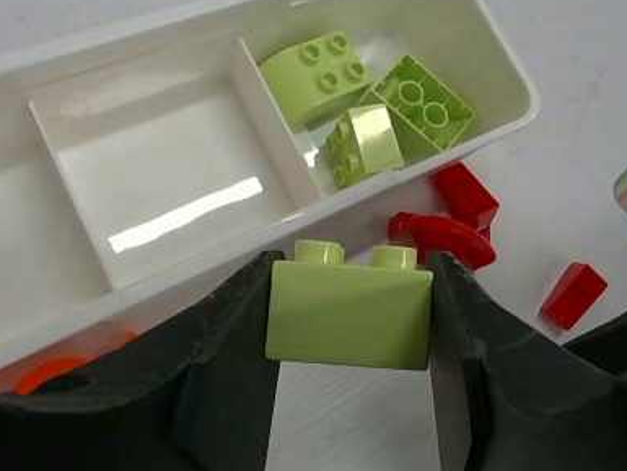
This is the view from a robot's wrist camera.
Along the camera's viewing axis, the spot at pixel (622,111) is 14 inches out.
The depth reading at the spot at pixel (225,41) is 11 inches.
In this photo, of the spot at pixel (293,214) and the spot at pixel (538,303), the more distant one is the spot at pixel (538,303).
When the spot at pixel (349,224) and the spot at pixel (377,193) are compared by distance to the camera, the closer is the spot at pixel (377,193).
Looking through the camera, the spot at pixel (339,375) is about 11 inches away.
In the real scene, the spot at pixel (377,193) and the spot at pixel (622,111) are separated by 8 inches, point to point.
